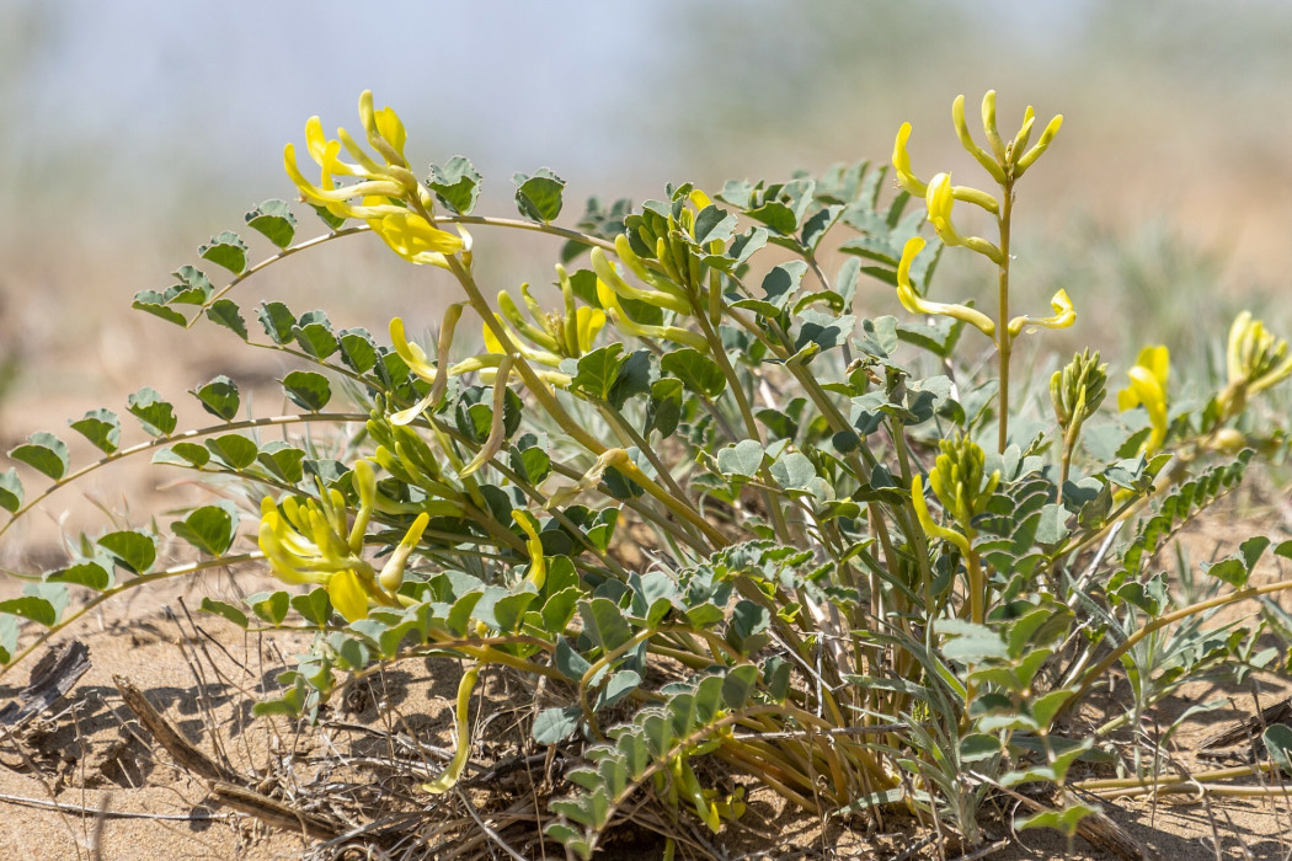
Q: What is the maximum extent of the yellow flower located at column 375, row 185 in inches? Tell me briefly.
A: Somewhere around 1.9 inches.
Q: Quick check: width of the dead stick located at column 273, row 811 in inches? Tell me briefly.
A: Best guess: 0.3 inches.
